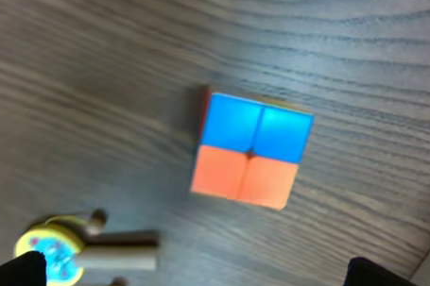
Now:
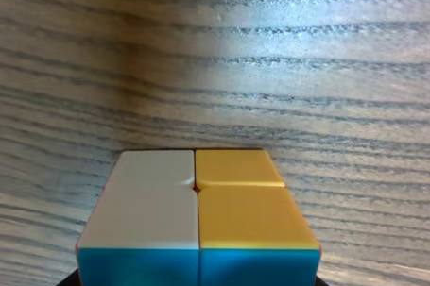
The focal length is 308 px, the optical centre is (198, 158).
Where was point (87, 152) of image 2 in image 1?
[175, 87]
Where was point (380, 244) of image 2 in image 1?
[337, 173]
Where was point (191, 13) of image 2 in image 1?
[245, 19]
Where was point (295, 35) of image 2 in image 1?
[296, 37]
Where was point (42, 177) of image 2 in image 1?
[145, 99]
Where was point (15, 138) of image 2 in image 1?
[138, 73]
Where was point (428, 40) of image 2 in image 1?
[364, 49]
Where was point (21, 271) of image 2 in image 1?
[113, 162]
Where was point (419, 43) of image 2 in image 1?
[359, 50]
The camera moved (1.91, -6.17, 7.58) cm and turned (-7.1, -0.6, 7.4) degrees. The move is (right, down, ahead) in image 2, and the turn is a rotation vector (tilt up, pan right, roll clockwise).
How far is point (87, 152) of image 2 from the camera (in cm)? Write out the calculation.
Match in image 1: (175, 87)
Lens distortion: small
With the camera's turn undone = (175, 87) rotated by (7.1, 0.6, -7.4) degrees = (166, 49)
Parallax in y = 49 − 152 = -103 px
Pixels from centre = 49 − 158 = -109 px
Depth = (focal length × move down − pixels from centre × move ahead) / parallax = (308 × (-6.17) − (-109) × 7.58) / (-103) = (-1900.36 − (-826.22)) / (-103) = -1074.14 / (-103) = 10.4 cm
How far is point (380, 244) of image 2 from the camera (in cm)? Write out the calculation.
Match in image 1: (337, 173)
Lens distortion: small
With the camera's turn undone = (337, 173) rotated by (7.1, 0.6, -7.4) degrees = (340, 116)
Parallax in y = 116 − 244 = -128 px
Pixels from centre = 116 − 158 = -42 px
Depth = (focal length × move down − pixels from centre × move ahead) / parallax = (308 × (-6.17) − (-42) × 7.58) / (-128) = (-1900.36 − (-318.36)) / (-128) = -1582 / (-128) = 12.4 cm
